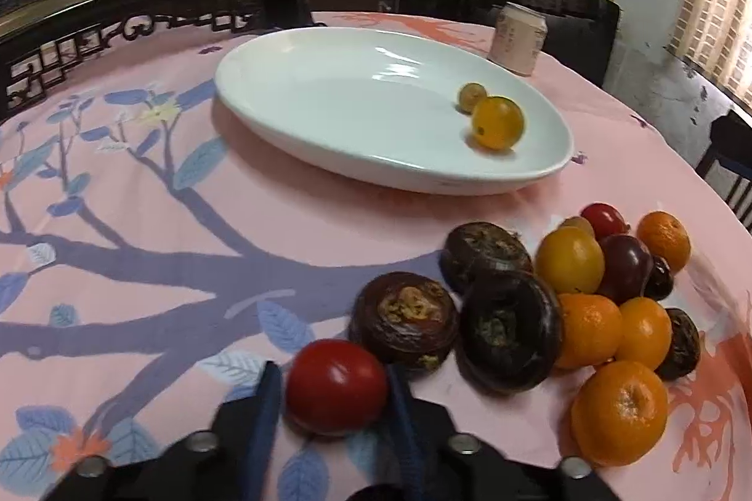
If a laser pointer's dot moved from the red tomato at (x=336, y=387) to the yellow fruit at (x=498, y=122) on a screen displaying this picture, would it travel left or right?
right
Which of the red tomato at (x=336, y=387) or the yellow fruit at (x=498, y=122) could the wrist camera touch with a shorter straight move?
the red tomato
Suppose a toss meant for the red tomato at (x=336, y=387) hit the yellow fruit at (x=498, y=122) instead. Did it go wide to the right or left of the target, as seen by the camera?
right
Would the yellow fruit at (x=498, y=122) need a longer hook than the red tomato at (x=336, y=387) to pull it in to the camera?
yes
